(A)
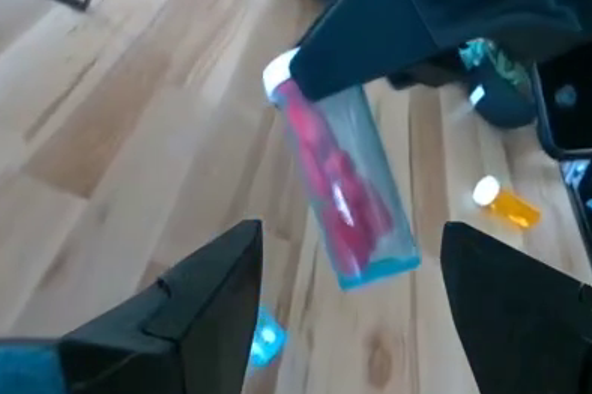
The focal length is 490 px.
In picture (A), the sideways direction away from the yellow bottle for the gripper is left.
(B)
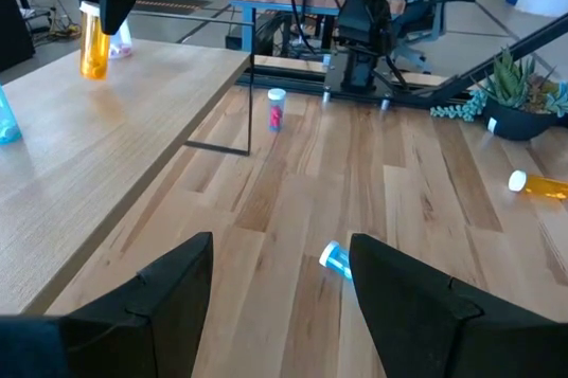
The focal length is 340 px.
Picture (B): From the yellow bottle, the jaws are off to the right as seen in the photo.
